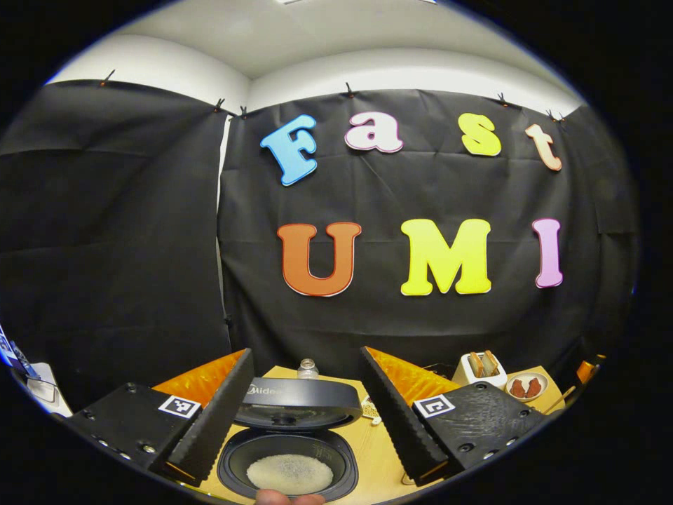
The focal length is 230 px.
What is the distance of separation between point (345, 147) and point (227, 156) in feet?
1.774

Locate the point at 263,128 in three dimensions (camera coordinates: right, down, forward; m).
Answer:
(-0.323, -0.662, 0.852)

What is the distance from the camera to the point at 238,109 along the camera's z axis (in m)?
0.871

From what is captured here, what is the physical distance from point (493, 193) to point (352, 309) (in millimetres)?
694

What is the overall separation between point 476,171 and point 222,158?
1.063 meters

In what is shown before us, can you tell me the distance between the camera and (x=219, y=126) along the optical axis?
796mm

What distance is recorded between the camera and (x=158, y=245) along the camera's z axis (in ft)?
1.989

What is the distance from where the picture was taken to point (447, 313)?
0.677 m

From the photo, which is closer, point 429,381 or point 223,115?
point 429,381

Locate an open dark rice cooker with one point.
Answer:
(287, 463)

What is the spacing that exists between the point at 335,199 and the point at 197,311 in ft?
2.386

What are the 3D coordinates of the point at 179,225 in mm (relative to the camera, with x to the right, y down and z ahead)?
(-582, -119, 681)

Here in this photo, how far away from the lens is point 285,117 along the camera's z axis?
2.706ft

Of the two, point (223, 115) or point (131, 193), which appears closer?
point (131, 193)

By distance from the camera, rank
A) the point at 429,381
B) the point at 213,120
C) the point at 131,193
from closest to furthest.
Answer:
the point at 429,381
the point at 131,193
the point at 213,120

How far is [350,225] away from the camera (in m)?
0.777

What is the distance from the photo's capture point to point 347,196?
0.785 m

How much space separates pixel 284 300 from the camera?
2.617ft
